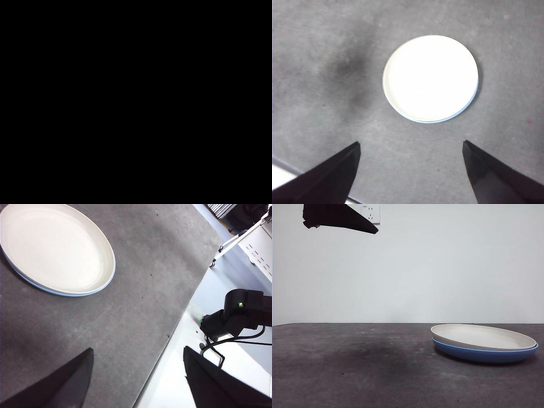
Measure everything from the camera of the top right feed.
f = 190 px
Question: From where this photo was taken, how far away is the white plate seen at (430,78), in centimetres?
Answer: 44 centimetres

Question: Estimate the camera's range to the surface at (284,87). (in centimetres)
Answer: 52 centimetres

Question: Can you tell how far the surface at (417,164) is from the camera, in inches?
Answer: 15 inches

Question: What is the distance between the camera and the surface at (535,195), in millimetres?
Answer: 67 millimetres

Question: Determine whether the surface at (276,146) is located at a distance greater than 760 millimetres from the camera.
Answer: no

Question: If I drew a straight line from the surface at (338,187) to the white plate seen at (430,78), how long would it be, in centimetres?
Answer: 36 centimetres

